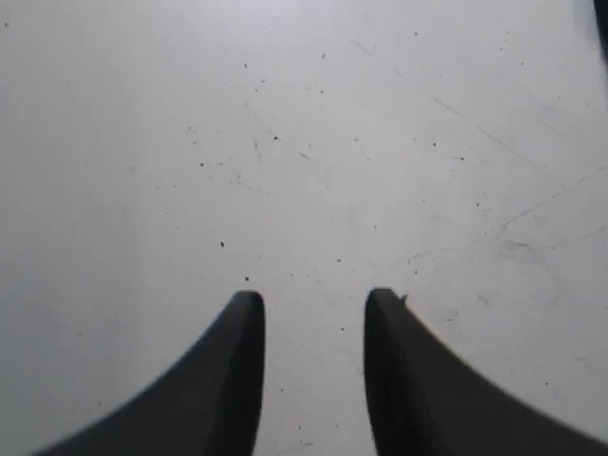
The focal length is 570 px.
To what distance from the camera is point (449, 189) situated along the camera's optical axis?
9.24 inches

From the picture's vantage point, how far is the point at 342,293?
221mm

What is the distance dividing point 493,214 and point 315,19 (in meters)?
0.109

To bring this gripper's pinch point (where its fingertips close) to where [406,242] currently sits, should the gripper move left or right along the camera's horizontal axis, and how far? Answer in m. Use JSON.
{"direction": "right", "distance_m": 0.038}

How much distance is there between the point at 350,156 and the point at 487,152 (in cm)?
6.3

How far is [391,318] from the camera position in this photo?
4.03 inches

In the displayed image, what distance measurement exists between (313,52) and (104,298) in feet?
0.383

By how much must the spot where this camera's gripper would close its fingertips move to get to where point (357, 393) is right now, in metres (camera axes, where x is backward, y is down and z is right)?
(-0.101, 0.041, 0.018)

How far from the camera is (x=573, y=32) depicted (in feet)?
0.822

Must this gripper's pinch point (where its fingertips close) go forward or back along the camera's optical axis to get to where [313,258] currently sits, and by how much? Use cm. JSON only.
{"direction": "forward", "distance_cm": 9.4}

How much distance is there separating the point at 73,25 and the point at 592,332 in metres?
0.245

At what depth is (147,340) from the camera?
0.199 meters

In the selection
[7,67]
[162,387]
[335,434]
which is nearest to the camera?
[162,387]

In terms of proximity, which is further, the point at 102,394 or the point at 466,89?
the point at 466,89

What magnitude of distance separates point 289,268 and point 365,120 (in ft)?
0.214

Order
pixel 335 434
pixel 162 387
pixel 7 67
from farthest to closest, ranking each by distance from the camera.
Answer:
pixel 335 434
pixel 7 67
pixel 162 387

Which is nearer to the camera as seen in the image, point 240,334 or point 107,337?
point 240,334

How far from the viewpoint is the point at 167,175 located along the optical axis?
20.0 centimetres

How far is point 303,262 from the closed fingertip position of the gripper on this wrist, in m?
0.093

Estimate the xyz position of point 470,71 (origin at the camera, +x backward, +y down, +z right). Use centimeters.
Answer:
(-23.6, -6.6, 7.0)

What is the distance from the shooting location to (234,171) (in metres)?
0.207

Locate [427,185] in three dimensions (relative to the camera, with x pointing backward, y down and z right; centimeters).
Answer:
(-23.1, -1.7, 5.0)

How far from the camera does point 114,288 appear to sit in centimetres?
19.6

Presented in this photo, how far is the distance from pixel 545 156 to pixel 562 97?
0.028 m

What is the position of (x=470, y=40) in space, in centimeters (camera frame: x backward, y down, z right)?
(-23.6, -7.9, 7.0)

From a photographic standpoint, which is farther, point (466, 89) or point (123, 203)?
point (466, 89)

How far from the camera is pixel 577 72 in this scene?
0.253m
